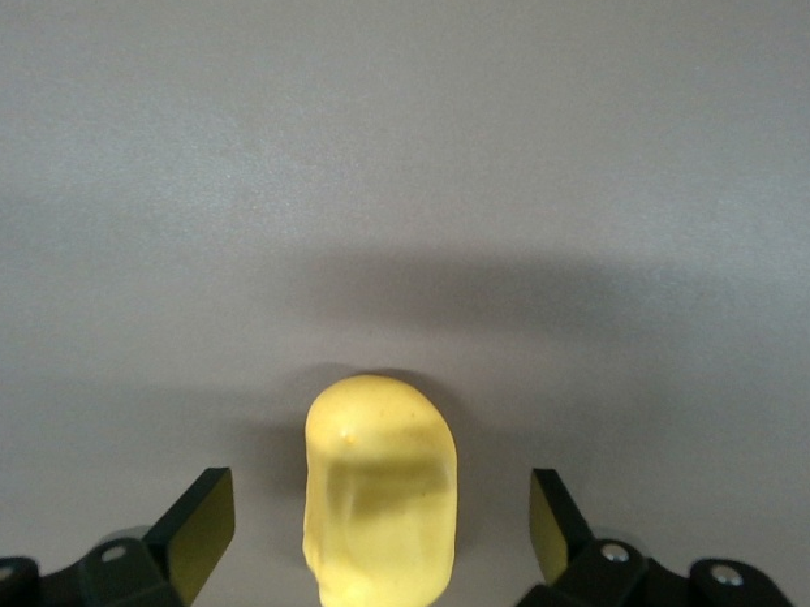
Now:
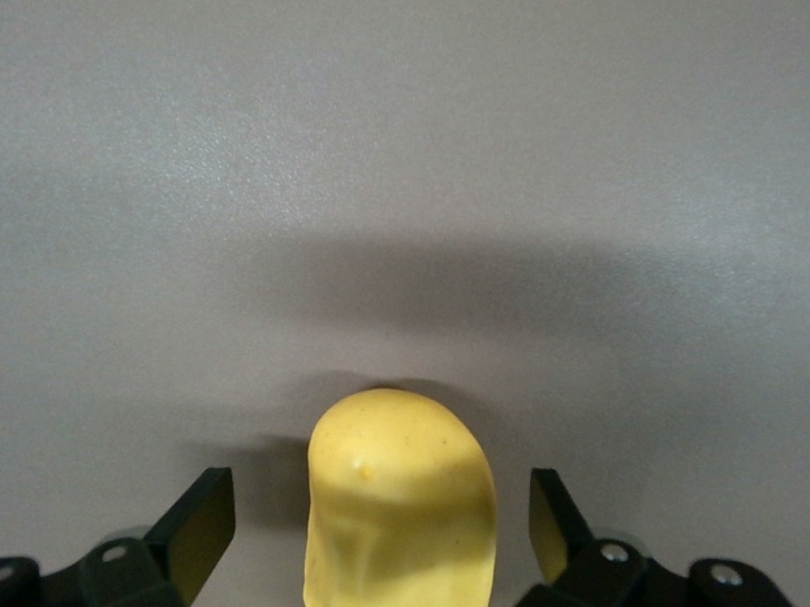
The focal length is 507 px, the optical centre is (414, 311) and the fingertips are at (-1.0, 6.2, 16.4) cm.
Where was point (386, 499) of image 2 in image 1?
[366, 462]
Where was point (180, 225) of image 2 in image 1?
[199, 245]
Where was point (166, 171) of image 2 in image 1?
[187, 201]
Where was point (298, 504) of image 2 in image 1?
[299, 473]
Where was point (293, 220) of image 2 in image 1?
[292, 239]
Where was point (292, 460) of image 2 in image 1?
[292, 434]
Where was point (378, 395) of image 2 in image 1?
[361, 379]
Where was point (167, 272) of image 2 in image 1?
[188, 283]
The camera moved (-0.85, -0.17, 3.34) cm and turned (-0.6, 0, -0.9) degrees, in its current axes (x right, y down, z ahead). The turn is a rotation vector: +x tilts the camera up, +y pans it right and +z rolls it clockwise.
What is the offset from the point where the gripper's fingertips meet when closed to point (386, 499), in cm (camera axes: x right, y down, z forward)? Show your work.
In image 1: (366, 462)
Lens distortion: small
Without the rotation = (366, 462) rotated by (0.6, 0, 0.9) degrees = (364, 455)
Shift in y = 455 − 499 = -44 px
Pixels from centre = 455 − 311 = 144 px
Depth = (focal length × move down − pixels from centre × move ahead) ÷ shift = (507 × (-0.17) − 144 × 3.34) ÷ (-44) = (-86.19 − 480.96) ÷ (-44) = -567.15 ÷ (-44) = 12.9 cm
Right of the camera = (x − centre x) × depth ÷ focal length = (386 − 414) × 12.9 ÷ 507 = -0.7 cm
Down from the camera = (y − centre y) × depth ÷ focal length = (499 − 311) × 12.9 ÷ 507 = 4.8 cm
From the fingertips = (right, down, depth) − fingertips = (-0.7, 4.8, 12.9) − (-1.0, 6.2, 16.4) = (0.3, -1.4, -3.5) cm
Would the fingertips close on that exact spot? maybe
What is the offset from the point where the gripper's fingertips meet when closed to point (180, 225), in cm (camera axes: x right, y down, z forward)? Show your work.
In image 1: (199, 245)
Lens distortion: small
Without the rotation = (199, 245) rotated by (0.6, 0, 0.9) degrees = (200, 236)
Shift in x = 200 − 180 = 20 px
Pixels from centre = 200 − 414 = -214 px
Depth = (focal length × move right − pixels from centre × move ahead) ÷ shift = (507 × (-0.85) − (-214) × 3.34) ÷ 20 = (-430.95 − (-714.76)) ÷ 20 = 283.81 ÷ 20 = 14.2 cm
Right of the camera = (x − centre x) × depth ÷ focal length = (180 − 414) × 14.2 ÷ 507 = -6.6 cm
Down from the camera = (y − centre y) × depth ÷ focal length = (225 − 311) × 14.2 ÷ 507 = -2.4 cm
From the fingertips = (right, down, depth) − fingertips = (-6.6, -2.4, 14.2) − (-1.0, 6.2, 16.4) = (-5.6, -8.6, -2.2) cm
Would the fingertips close on that exact spot? no
